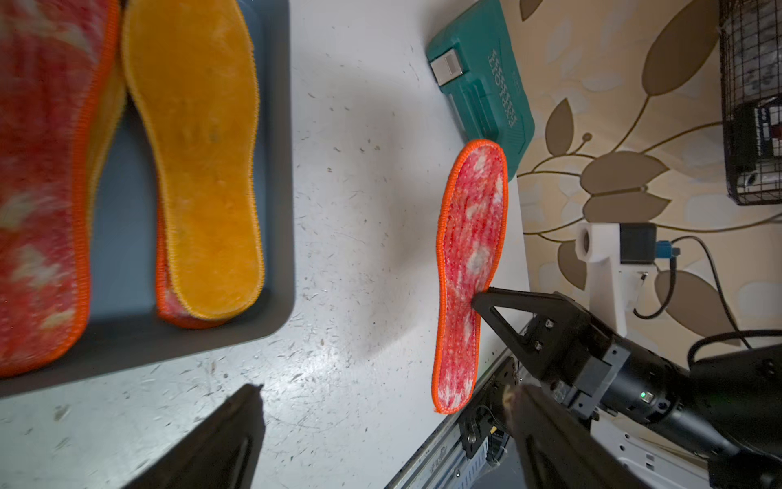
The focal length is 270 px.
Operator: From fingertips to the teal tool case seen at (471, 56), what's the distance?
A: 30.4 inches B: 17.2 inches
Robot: B
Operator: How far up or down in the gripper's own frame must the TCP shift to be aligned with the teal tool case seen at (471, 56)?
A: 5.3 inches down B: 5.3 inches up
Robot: B
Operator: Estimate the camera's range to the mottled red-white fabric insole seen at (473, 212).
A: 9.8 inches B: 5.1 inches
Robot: A
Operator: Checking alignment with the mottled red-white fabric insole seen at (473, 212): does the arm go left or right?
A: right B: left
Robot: A
